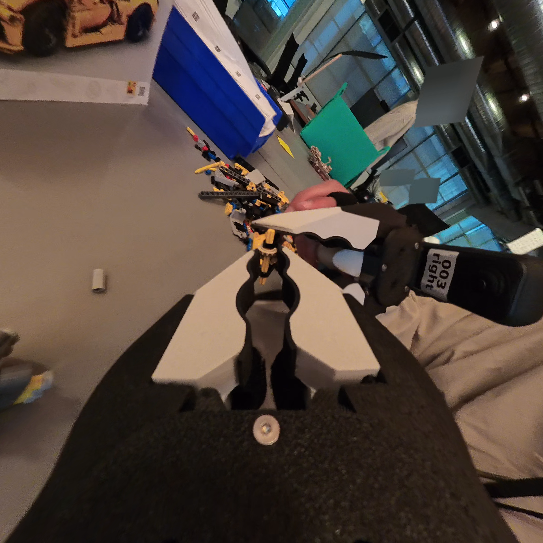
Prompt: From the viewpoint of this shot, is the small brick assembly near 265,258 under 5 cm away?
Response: no

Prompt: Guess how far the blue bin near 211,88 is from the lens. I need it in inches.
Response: 14.8

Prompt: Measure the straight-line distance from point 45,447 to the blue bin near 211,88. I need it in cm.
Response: 47.0

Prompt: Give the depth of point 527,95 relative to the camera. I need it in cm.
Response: 333.3

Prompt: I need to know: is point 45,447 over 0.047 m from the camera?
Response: yes

